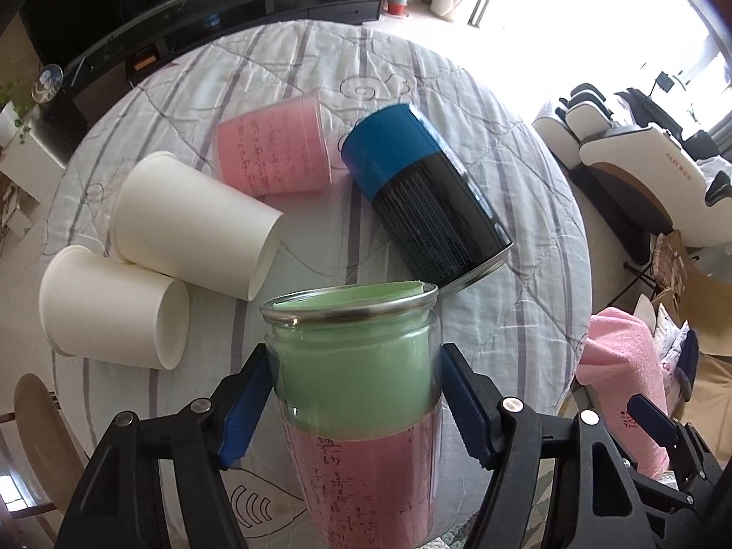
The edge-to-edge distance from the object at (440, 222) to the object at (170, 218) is 5.1 centimetres.
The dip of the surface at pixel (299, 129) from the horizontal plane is 25 deg.
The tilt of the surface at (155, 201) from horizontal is 20 deg.
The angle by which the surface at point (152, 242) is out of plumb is 47 deg.
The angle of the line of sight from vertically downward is 17 deg.
